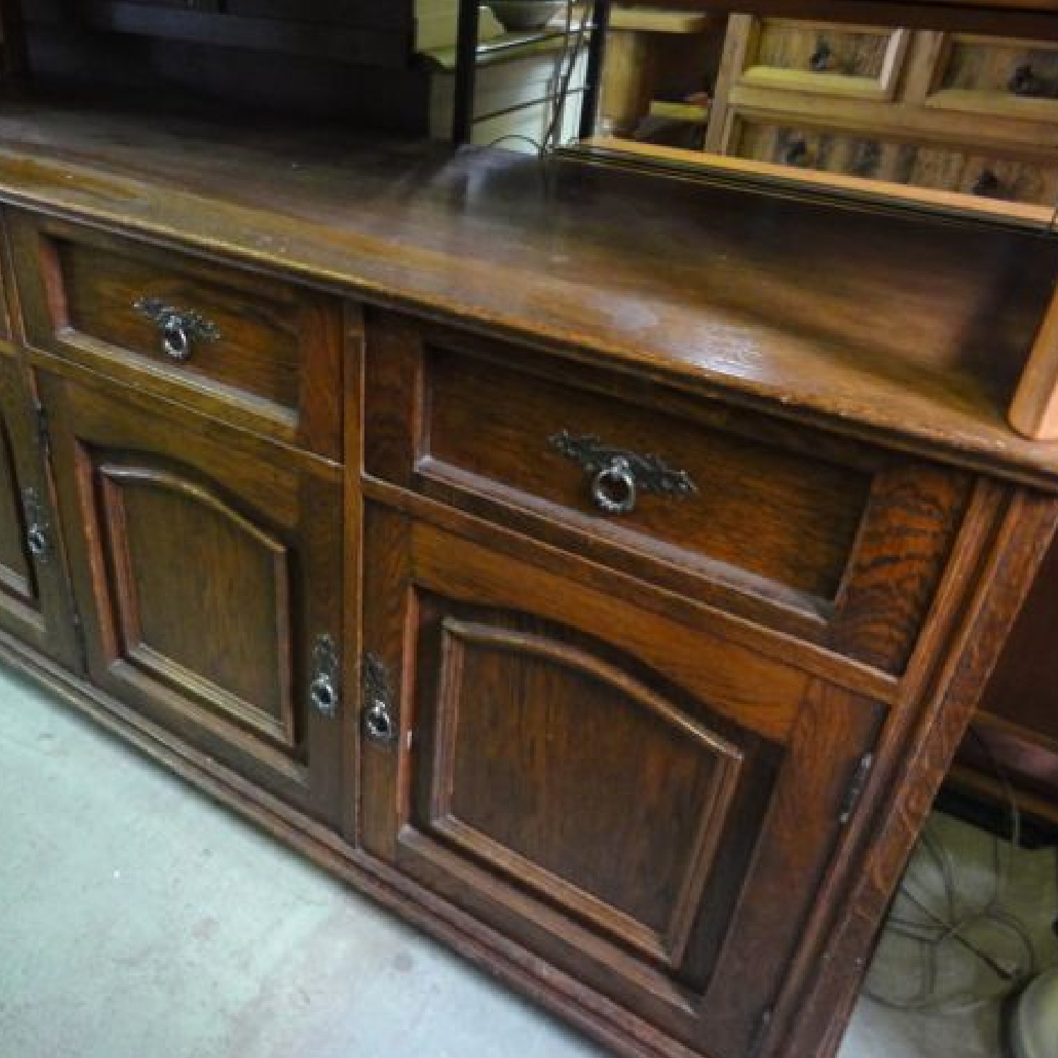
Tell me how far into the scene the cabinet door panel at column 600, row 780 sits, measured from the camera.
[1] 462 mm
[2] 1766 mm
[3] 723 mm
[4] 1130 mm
[4] 1130 mm
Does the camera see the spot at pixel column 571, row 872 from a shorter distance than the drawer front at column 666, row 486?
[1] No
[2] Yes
[1] No
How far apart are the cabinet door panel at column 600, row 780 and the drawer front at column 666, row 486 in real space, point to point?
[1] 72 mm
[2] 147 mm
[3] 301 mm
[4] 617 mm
[3] 301 mm
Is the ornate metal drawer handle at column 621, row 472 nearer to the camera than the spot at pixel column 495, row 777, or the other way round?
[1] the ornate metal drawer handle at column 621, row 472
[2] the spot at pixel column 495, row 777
[1] the ornate metal drawer handle at column 621, row 472
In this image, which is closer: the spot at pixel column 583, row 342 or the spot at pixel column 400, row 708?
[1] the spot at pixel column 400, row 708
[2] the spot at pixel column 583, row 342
[2] the spot at pixel column 583, row 342
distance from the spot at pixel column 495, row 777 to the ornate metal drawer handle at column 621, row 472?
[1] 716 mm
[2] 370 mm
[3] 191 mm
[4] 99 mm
[2] 370 mm
